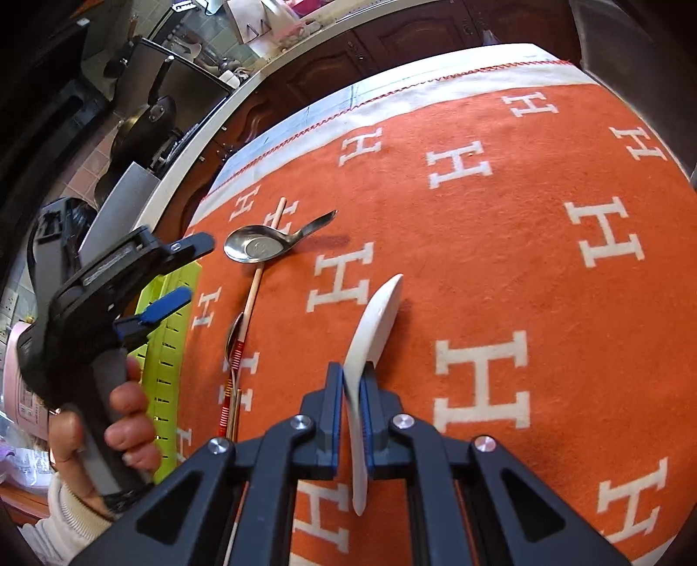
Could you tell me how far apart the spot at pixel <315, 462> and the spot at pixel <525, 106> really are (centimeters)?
28.5
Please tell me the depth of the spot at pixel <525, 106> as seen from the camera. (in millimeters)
149
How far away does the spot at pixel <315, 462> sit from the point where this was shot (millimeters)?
66
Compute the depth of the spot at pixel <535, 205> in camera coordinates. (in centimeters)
12.2
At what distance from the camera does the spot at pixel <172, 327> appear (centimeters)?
25.1
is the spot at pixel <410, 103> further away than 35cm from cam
No
